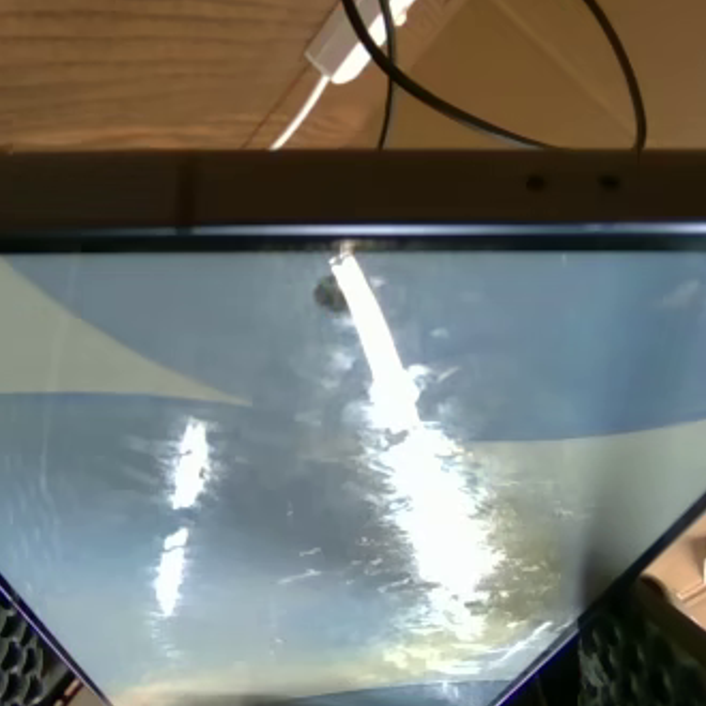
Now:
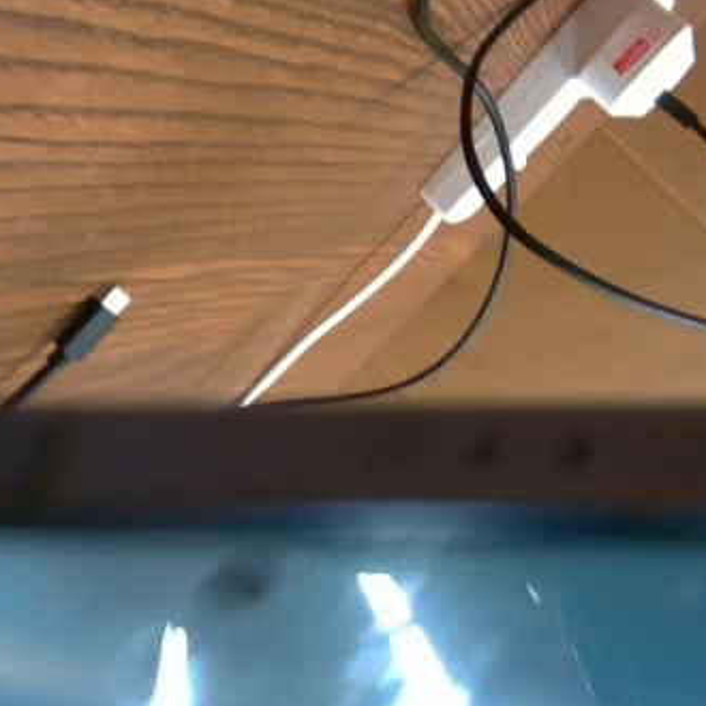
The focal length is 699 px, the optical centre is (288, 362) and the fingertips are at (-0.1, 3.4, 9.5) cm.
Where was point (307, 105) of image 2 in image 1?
out of view
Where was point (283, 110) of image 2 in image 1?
out of view
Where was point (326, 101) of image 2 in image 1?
out of view
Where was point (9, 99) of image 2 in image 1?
out of view
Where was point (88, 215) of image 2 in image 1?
out of view
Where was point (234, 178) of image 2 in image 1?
[118, 33]
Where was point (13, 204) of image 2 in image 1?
out of view
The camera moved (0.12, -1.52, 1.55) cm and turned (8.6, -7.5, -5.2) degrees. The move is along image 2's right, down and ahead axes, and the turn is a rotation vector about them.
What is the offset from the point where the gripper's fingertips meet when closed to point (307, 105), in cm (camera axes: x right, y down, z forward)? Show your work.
Match in image 1: out of view, so can't triangulate
Depth by eye ≈ 22.8 cm
Right of the camera = (x − centre x) × depth / focal length = (307 − 288) × 22.8 / 699 = 0.6 cm
Down from the camera = (y − centre y) × depth / focal length = (105 − 362) × 22.8 / 699 = -8.4 cm
From the fingertips = (right, down, depth) − fingertips = (0.6, -8.4, 22.8) − (-0.1, 3.4, 9.5) = (0.7, -11.8, 13.3) cm
Between the fingers? no
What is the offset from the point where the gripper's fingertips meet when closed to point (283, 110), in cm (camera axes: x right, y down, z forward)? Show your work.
Match in image 1: out of view, so can't triangulate
Depth by eye ≈ 21.9 cm
Right of the camera = (x − centre x) × depth / focal length = (283 − 288) × 21.9 / 699 = -0.2 cm
Down from the camera = (y − centre y) × depth / focal length = (110 − 362) × 21.9 / 699 = -7.9 cm
From the fingertips = (right, down, depth) − fingertips = (-0.2, -7.9, 21.9) − (-0.1, 3.4, 9.5) = (-0.1, -11.3, 12.4) cm
Between the fingers? no
